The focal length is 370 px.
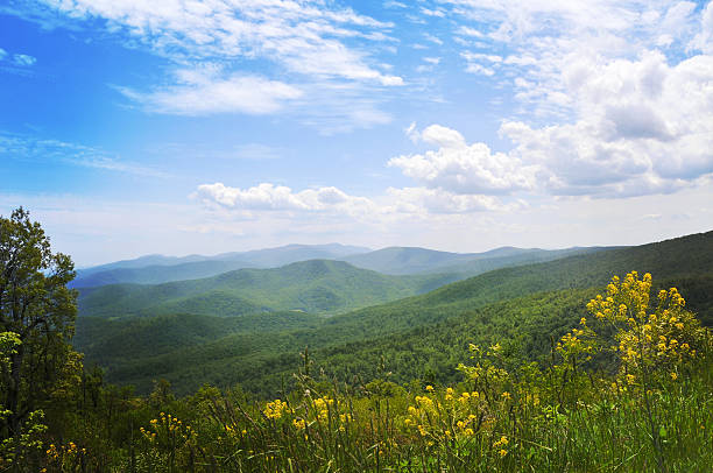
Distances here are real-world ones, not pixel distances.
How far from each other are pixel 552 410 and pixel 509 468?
50.7 inches

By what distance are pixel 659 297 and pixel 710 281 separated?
337 ft

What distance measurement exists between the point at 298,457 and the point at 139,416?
12.1m

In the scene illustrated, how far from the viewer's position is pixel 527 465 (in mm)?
3047

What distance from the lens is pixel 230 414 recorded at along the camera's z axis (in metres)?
2.74

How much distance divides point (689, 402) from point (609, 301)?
3843mm

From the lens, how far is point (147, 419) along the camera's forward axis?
1125cm

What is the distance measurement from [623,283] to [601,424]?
4677 millimetres

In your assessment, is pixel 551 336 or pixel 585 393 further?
pixel 585 393

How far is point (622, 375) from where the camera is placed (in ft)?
17.9

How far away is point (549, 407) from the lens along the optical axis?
421 cm

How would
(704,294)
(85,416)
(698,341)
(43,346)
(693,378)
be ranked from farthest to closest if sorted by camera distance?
(704,294) > (43,346) > (85,416) > (698,341) > (693,378)

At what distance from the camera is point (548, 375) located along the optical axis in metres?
6.10

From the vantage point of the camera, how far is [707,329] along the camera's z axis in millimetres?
6117

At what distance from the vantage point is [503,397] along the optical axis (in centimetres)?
393

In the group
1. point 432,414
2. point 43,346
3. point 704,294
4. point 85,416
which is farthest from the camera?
point 704,294

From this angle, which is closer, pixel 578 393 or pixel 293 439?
pixel 293 439

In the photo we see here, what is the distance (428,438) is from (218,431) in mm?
2172

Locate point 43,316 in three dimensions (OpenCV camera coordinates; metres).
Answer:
(-19.88, 5.07, 23.23)

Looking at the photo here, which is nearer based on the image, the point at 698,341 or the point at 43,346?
the point at 698,341

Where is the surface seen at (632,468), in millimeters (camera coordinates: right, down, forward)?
(2183, 1842, 2896)

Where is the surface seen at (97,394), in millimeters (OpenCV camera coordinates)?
(-17441, 10622, 24594)

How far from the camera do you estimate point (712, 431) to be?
3.32 m
